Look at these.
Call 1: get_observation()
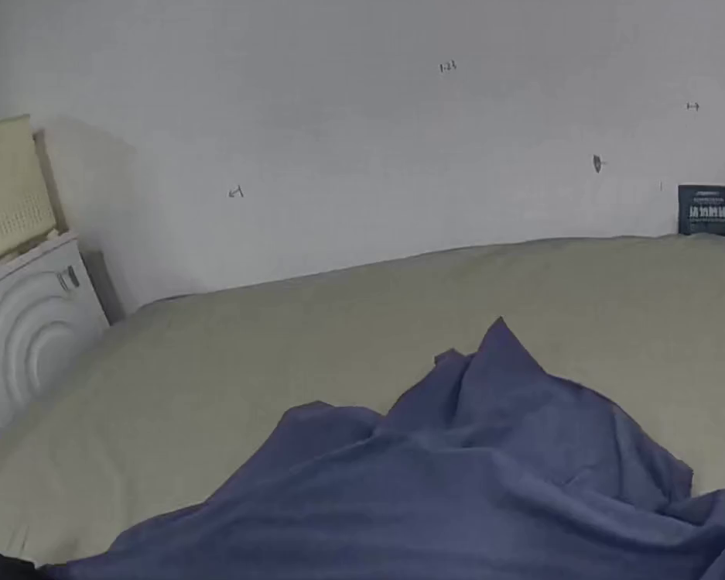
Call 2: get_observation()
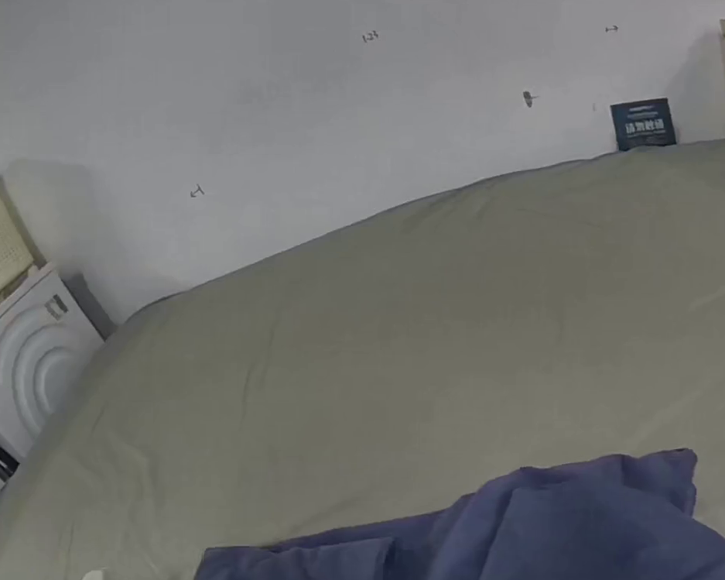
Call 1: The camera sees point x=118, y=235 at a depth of 1299 mm.
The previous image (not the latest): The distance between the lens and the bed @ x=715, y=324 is 465 mm.
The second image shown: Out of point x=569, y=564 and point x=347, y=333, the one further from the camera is point x=347, y=333.
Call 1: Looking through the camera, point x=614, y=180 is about 1016 mm away.
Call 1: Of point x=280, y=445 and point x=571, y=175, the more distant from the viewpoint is point x=571, y=175.
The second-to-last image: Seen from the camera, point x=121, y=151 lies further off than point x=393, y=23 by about 209 mm.
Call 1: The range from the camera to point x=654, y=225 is 1026 mm.
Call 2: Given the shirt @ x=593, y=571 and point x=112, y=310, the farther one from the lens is point x=112, y=310.
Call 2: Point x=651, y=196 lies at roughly 673 mm from the camera.
